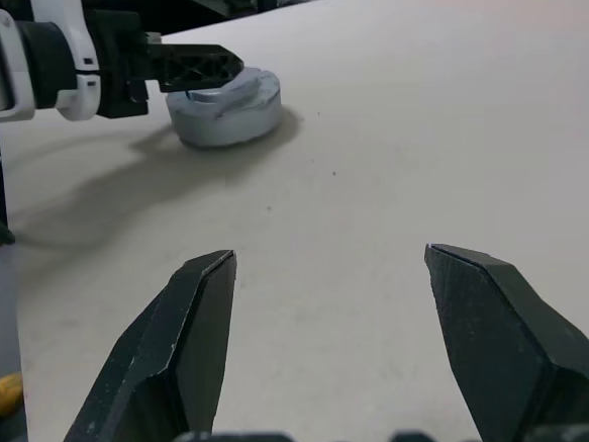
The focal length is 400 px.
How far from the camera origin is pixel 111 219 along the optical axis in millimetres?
255

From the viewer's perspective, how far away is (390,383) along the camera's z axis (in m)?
0.162

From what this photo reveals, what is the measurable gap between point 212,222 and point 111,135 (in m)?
0.159

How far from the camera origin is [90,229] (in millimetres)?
250

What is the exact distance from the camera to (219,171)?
0.288 m

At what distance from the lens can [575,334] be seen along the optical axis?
0.212ft

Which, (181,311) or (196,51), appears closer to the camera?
(181,311)

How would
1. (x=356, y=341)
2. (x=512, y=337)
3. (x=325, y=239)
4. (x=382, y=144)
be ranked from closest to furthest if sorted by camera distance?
1. (x=512, y=337)
2. (x=356, y=341)
3. (x=325, y=239)
4. (x=382, y=144)

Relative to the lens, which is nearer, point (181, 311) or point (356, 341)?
point (181, 311)

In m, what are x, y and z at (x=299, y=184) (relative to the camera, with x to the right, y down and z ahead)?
(0.004, -0.025, 0.271)

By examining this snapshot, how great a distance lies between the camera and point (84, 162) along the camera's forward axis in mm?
310

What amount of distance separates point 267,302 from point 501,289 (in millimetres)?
139

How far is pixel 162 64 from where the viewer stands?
0.250m

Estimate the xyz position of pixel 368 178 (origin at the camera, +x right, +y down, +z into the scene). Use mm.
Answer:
(50, -29, 270)

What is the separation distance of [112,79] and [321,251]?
0.535 feet

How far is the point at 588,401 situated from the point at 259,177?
23.8 centimetres

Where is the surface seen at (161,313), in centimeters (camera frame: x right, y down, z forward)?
(-2.3, 1.6, 6.9)

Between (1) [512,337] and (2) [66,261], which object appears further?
(2) [66,261]

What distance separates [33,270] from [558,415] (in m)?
0.254

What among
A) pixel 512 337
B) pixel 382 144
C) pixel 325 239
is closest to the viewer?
pixel 512 337

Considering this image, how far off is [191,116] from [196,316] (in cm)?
24.4

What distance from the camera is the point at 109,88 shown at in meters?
0.238

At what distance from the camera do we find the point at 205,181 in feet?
0.922
